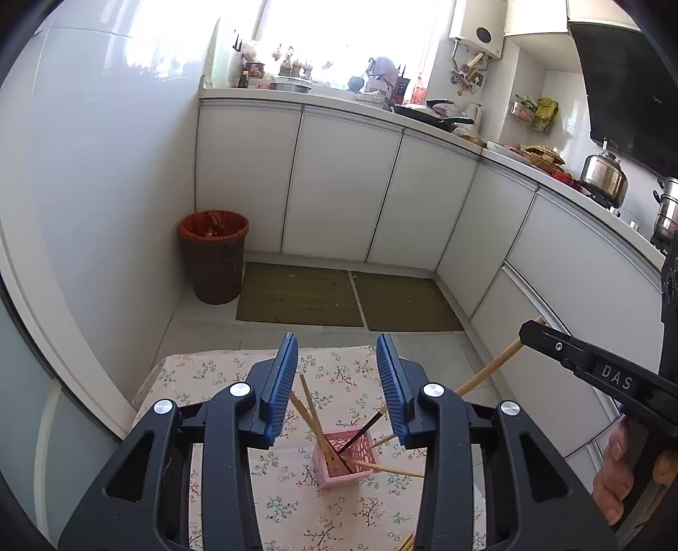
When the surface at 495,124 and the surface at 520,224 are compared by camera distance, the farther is the surface at 495,124.
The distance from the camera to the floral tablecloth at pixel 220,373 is 45 cm.
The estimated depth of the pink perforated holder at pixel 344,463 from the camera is 32 cm.
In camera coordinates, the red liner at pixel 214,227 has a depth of 95 cm.
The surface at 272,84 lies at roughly 105 cm from the camera.
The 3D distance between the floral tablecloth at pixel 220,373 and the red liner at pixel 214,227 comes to 69 cm.
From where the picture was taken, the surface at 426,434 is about 7 cm away.
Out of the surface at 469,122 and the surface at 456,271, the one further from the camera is the surface at 456,271.
